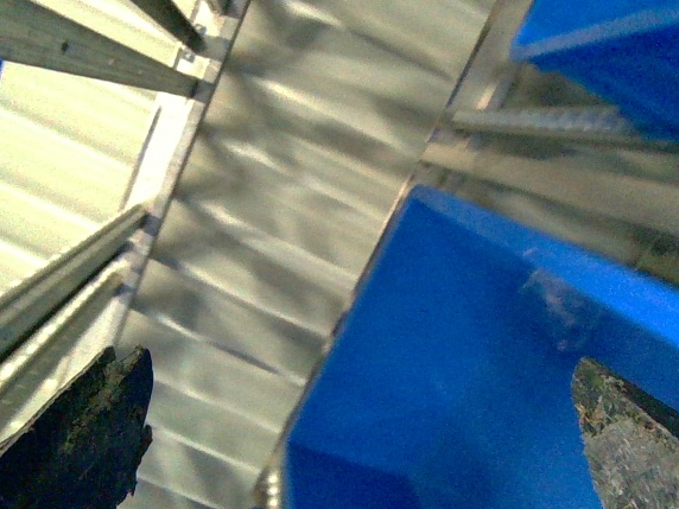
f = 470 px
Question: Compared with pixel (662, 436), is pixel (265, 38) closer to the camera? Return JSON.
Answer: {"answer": false}

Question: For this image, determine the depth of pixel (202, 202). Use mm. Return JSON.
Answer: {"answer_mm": 1038}

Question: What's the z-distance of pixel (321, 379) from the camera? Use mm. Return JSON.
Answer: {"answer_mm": 573}

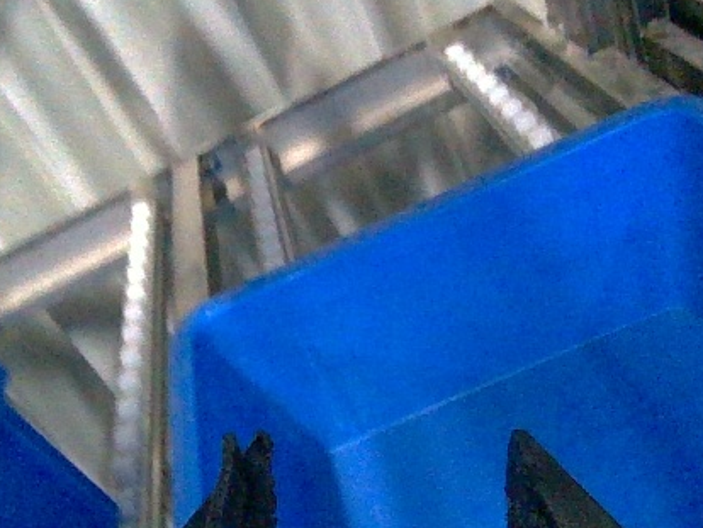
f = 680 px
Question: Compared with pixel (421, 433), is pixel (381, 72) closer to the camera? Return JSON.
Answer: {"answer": false}

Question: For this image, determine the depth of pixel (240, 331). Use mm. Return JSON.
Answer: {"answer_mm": 425}

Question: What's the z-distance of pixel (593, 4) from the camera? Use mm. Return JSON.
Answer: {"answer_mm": 818}

